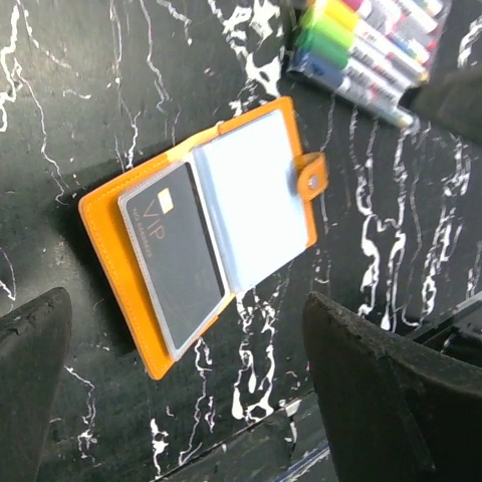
Query: What distance lies between the black credit card near x=163, y=206 and the tips of the gripper?
1: 28 millimeters
2: 74 millimeters
3: 17 millimeters
4: 45 millimeters
Result: 2
